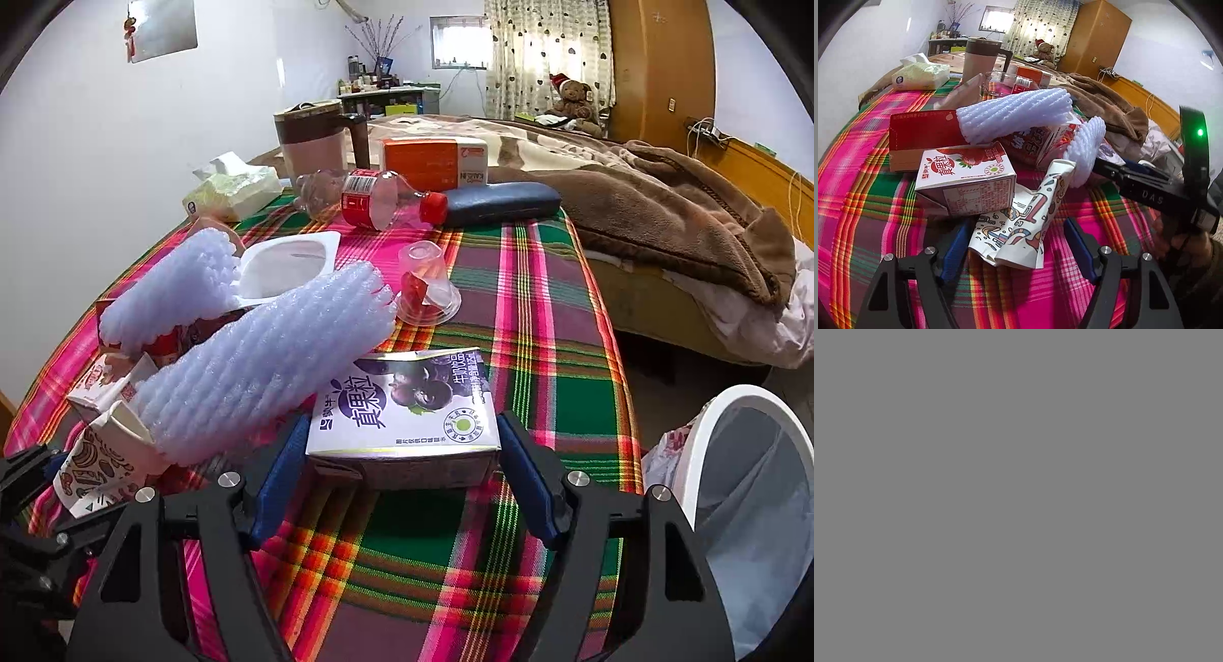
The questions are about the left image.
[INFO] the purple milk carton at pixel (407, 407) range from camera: 11.2 centimetres.
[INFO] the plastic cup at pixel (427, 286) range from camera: 18.1 centimetres.
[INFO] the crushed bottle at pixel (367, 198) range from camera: 25.8 centimetres.
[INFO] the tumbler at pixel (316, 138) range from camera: 29.7 centimetres.
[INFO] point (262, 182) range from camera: 36.7 centimetres.
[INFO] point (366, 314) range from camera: 10.7 centimetres.
